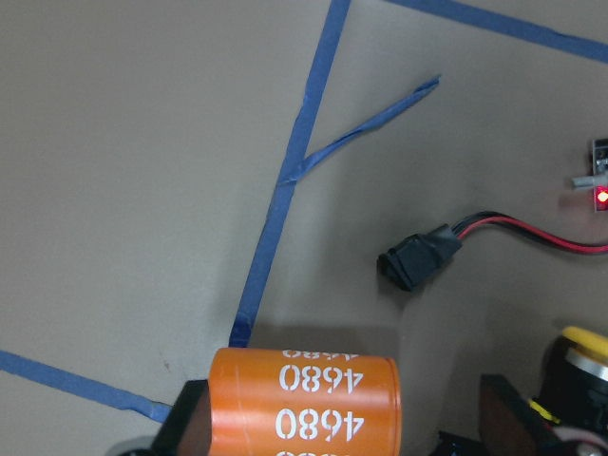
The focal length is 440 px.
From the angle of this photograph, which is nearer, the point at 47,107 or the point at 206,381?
the point at 206,381

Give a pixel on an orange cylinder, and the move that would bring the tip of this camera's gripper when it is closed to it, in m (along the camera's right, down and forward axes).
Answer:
(304, 405), offset (-0.013, 0.009, 0.007)

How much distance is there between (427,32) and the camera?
0.740 feet

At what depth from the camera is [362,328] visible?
0.729 feet

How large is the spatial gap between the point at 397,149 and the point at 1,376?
0.766ft

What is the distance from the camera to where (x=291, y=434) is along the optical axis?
0.164 meters

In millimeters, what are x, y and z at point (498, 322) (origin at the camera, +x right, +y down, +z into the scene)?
(96, 47, 222)

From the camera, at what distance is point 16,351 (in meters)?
0.225

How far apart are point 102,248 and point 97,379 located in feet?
0.219

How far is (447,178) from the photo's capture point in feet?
0.734

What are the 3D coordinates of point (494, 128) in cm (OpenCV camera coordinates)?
(9.6, -5.1, 22.4)

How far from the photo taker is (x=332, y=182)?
0.737 ft

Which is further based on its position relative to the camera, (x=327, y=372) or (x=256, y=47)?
(x=256, y=47)

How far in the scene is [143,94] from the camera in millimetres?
227

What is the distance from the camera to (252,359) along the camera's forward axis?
178 millimetres

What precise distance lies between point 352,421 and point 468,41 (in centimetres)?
19.0

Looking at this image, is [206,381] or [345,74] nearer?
[206,381]

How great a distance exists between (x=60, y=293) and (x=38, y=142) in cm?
7.8
